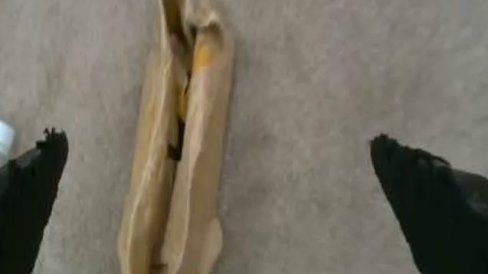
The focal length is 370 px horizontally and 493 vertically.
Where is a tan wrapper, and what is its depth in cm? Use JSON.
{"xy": [175, 176], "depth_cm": 25.8}
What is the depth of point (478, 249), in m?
0.080
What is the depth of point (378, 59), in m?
0.277
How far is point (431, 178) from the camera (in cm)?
9.4
